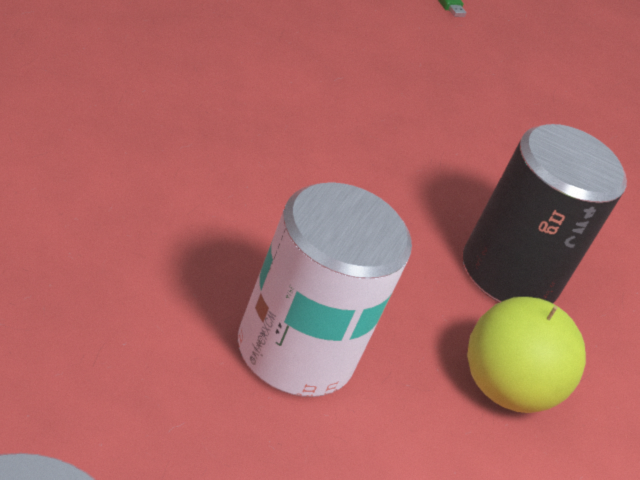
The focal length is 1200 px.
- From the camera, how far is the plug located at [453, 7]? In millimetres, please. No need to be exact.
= 1085
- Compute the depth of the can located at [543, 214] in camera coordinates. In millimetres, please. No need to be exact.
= 763
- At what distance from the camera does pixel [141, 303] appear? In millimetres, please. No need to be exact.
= 722
